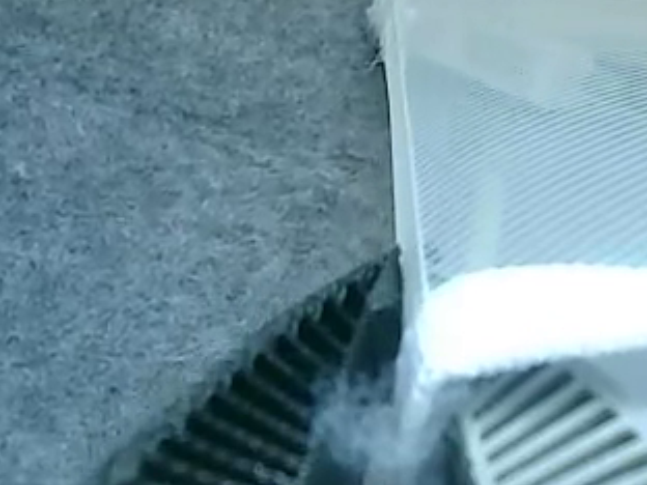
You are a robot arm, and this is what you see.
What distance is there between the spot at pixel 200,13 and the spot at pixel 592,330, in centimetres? It's about 21.1 centimetres.
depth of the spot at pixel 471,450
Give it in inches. It's 3.9 inches away.
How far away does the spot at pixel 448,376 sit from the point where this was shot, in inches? 4.1 inches from the camera.
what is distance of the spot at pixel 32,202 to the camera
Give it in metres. The camera is 0.280 metres from the spot at pixel 32,202.
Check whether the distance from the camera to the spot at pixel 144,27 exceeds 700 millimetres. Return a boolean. False
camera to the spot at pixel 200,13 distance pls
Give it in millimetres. About 288 millimetres.
